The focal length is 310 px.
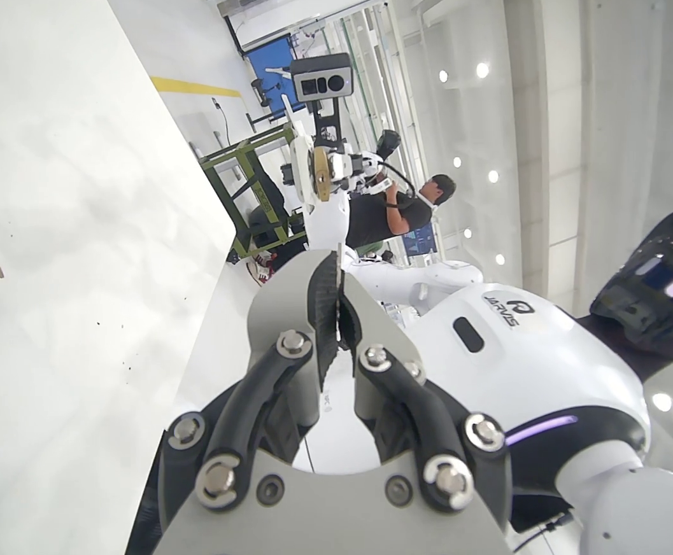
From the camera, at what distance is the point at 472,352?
390mm

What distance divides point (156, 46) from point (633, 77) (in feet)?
12.803

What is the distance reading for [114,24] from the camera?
545 mm

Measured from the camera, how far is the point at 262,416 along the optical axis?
0.074m

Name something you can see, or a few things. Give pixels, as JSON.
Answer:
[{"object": "key", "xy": [339, 256]}]

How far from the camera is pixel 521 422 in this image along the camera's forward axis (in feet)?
1.074

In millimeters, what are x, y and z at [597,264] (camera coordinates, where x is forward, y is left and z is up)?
(3543, -3205, 160)

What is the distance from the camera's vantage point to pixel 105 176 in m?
0.421

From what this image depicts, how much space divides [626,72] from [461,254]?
13.353 feet

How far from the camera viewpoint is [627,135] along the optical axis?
101.41 inches

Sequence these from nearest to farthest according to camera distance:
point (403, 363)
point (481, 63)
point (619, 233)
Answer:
point (403, 363), point (619, 233), point (481, 63)

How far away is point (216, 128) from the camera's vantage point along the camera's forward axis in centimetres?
290.8

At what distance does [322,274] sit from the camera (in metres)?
0.115

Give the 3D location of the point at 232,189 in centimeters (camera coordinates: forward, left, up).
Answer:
(238.6, 81.8, 68.5)

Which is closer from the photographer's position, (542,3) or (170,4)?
(542,3)

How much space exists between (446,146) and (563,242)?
2676 mm

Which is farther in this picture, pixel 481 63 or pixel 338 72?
pixel 481 63

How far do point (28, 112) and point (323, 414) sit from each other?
52.0 centimetres
